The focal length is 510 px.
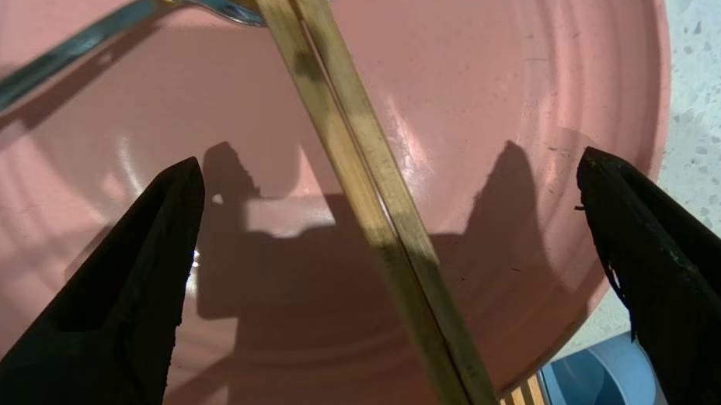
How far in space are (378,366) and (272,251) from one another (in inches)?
1.92

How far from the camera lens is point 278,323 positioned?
160mm

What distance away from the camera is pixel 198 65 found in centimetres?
16.1

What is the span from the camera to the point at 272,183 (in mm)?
162

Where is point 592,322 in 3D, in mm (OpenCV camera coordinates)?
(79, 41, 172)

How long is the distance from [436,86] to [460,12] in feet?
0.087

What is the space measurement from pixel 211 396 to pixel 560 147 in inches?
5.15

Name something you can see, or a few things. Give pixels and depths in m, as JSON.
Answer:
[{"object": "chopsticks", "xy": [343, 143], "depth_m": 0.140}, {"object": "pink plate", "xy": [522, 65], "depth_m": 0.166}, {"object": "grey spoon", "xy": [18, 91], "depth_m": 0.137}, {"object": "light-blue bowl", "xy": [600, 399], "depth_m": 0.469}]

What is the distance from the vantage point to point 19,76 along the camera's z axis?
0.137 m

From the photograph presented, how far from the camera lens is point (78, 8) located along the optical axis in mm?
152

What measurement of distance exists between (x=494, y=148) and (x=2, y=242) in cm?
14.8

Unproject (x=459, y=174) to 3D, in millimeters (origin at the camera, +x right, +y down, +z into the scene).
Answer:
(33, -9, 168)

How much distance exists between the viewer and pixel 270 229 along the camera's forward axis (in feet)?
0.529

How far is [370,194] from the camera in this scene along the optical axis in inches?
5.47

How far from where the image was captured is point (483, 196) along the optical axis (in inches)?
6.56
